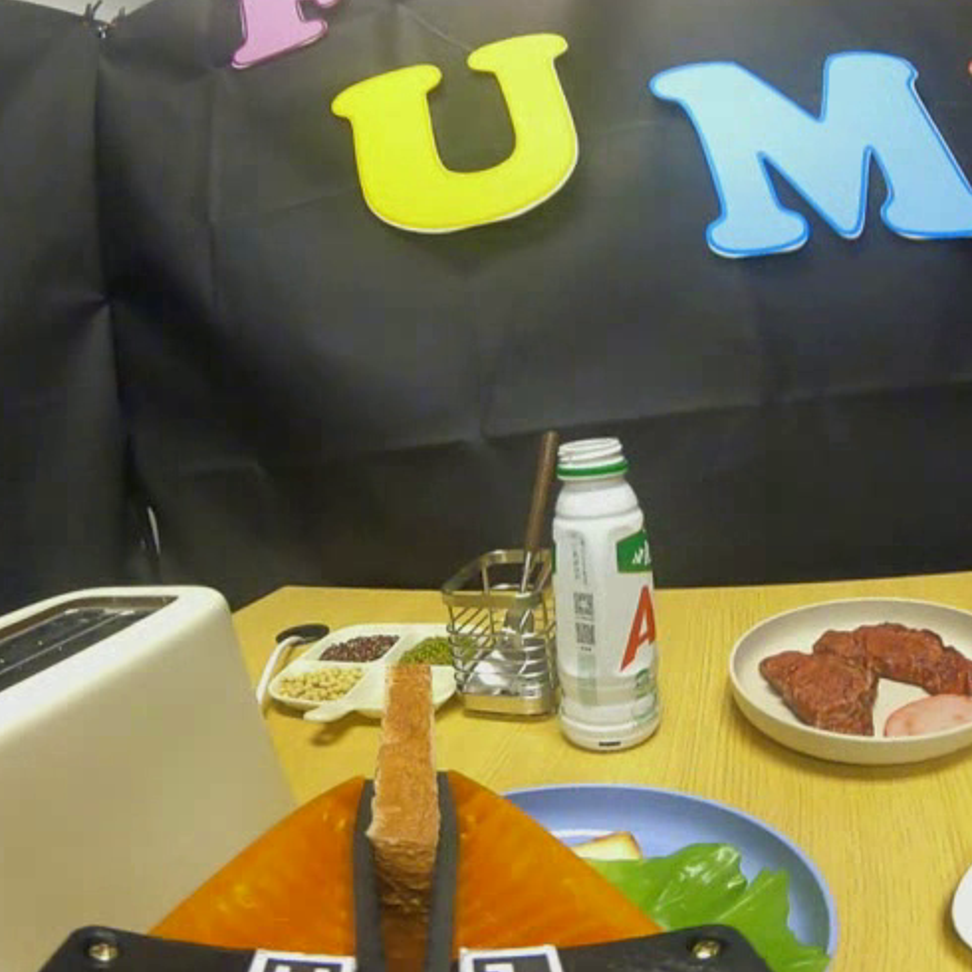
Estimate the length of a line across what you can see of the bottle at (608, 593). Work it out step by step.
True size: about 5.4 cm
Edges: (554, 596), (651, 591)
Apparent size = sqrt((651 - 554)^2 + (596 - 591)^2) = 97 px
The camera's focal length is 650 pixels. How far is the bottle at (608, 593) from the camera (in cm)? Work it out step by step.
Distance from the camera = focal length * true size / apparent size = 650 * 5.4 / 97 = 36.2 cm
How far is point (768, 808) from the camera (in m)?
0.261
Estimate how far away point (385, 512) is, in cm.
77.7
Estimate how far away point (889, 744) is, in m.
0.241
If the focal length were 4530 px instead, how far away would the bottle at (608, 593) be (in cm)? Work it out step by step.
Distance from the camera = focal length * true size / apparent size = 4530 * 5.4 / 97 = 252.2 cm
